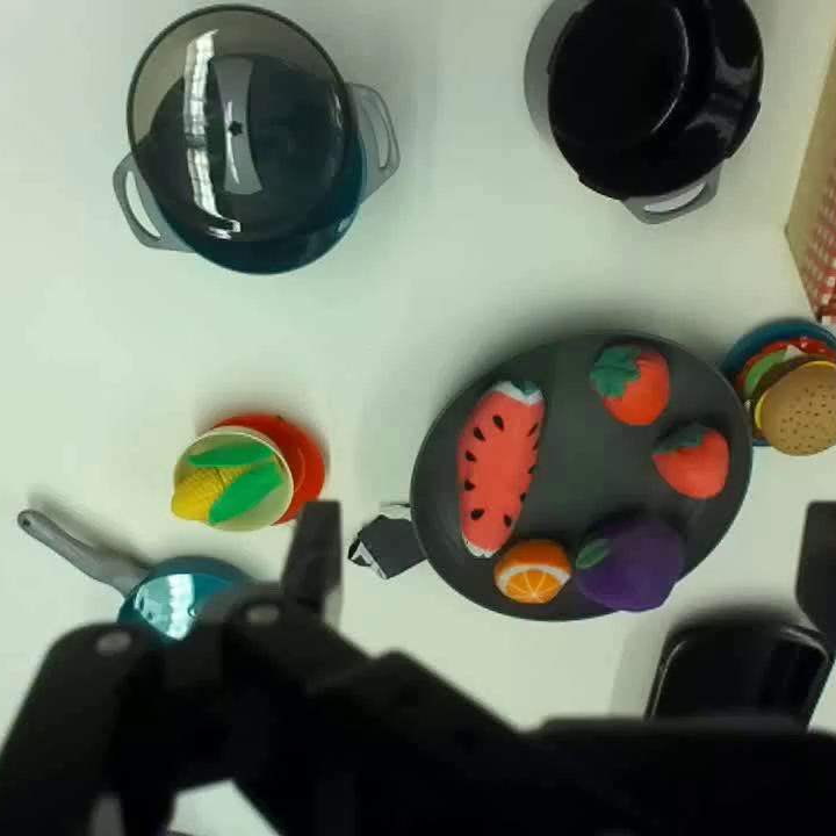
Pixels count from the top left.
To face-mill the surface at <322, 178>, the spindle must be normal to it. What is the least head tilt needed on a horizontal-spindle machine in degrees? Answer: Approximately 77 degrees.
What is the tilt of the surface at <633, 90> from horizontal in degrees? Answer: Approximately 3 degrees.
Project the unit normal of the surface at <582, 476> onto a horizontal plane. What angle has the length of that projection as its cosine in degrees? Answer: Approximately 88 degrees.
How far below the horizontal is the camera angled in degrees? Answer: Approximately 60 degrees.
